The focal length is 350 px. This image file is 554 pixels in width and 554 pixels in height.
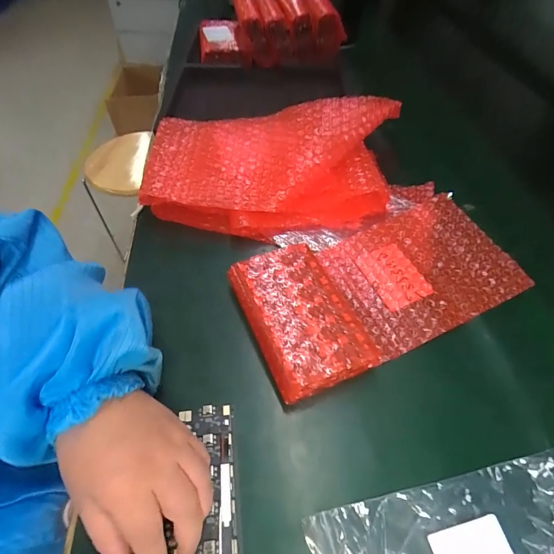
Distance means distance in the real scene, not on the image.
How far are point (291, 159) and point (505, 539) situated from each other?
14.92 inches

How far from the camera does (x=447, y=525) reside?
9.37 inches

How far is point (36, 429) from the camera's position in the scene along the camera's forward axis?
218 millimetres

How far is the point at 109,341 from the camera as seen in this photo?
0.753ft

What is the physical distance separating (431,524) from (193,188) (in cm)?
38.3

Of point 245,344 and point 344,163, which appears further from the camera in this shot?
point 344,163

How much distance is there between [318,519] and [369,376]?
0.390ft

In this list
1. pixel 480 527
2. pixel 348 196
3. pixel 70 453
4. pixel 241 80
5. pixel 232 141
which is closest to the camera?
pixel 70 453

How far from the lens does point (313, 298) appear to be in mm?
326

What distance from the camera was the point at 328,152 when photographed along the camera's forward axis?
1.310 feet

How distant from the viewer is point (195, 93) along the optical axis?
0.712 metres

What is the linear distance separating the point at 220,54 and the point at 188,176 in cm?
36.7

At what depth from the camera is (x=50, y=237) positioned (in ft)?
0.920

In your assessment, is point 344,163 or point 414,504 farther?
point 344,163

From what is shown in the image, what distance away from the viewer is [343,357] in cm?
28.7

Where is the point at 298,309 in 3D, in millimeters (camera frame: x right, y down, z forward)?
(20, 30, 316)

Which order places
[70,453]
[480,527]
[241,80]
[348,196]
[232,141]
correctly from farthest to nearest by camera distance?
[241,80], [232,141], [348,196], [480,527], [70,453]

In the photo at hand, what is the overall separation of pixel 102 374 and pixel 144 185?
0.247 m

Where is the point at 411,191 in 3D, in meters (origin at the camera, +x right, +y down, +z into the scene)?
(0.171, -0.108, 0.447)

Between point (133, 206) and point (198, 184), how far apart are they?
2.458ft

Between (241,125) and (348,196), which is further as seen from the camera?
(241,125)

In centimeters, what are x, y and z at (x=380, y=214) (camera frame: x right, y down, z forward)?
(12.1, -7.3, 41.2)

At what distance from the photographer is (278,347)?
0.297m
